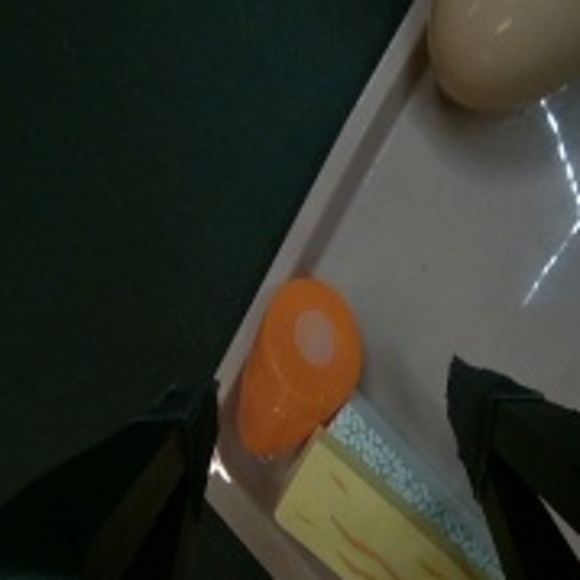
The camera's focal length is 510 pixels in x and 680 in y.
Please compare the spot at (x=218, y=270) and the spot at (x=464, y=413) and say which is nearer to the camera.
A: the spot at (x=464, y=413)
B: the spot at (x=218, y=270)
A
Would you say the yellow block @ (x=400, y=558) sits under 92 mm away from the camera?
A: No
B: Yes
A
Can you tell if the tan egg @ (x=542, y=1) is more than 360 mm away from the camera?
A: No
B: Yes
A
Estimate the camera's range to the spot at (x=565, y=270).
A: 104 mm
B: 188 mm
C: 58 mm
B
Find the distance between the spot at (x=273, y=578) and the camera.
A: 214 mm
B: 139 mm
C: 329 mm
A
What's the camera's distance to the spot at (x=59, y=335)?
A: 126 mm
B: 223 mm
B
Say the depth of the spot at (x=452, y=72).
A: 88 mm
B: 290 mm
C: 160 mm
C
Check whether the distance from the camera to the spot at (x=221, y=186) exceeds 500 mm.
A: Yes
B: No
B
